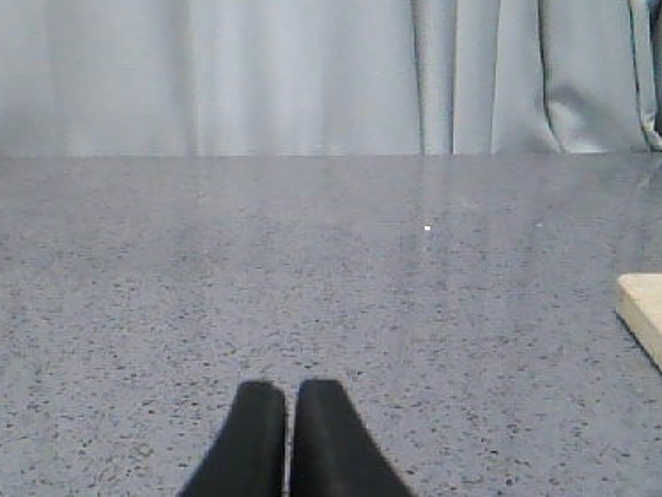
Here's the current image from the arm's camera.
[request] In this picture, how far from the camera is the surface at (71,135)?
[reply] 29.7 in, roughly.
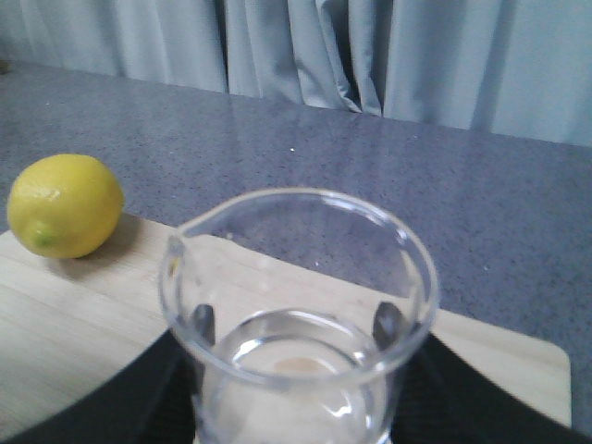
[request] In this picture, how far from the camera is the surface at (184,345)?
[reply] 3.5 in, roughly.
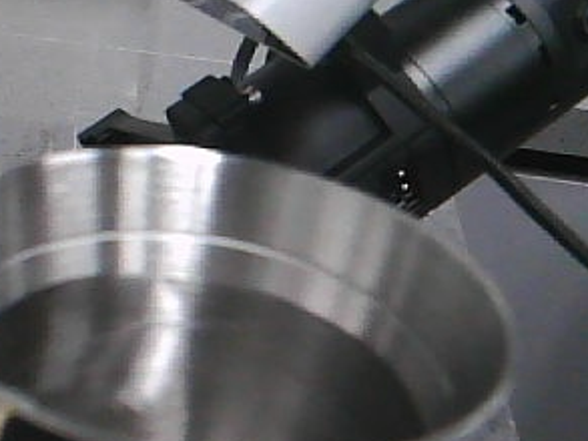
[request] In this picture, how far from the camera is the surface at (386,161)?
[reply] 10.7 in, roughly.
